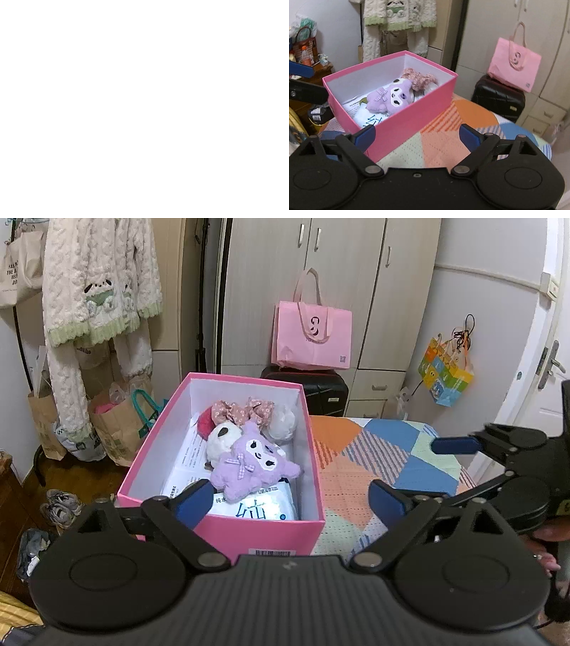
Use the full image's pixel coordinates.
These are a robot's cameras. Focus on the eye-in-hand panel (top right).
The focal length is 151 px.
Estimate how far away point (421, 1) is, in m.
0.93
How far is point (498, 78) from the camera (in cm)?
83.7
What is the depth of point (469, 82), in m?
1.11
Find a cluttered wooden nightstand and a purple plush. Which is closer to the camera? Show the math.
Cluttered wooden nightstand: pixel (321, 71), depth ≈ 87.1 cm
Purple plush: pixel (389, 98), depth ≈ 32.4 cm
Compare the depths: 32.4 < 87.1
Closer: purple plush
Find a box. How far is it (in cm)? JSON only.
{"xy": [399, 124], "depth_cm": 27.0}
